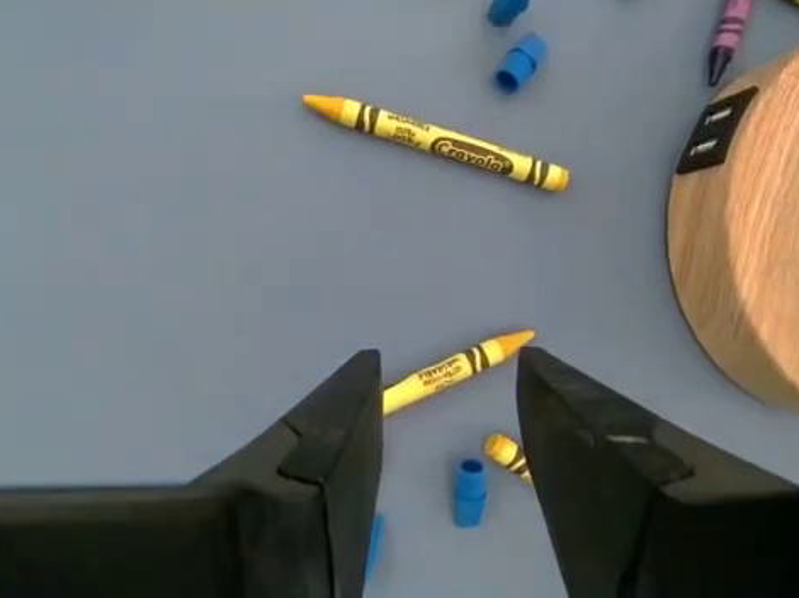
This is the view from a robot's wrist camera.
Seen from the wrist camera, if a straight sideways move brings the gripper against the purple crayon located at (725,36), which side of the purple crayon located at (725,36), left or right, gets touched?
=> Left
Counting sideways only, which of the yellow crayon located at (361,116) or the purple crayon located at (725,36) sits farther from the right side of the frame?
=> The yellow crayon
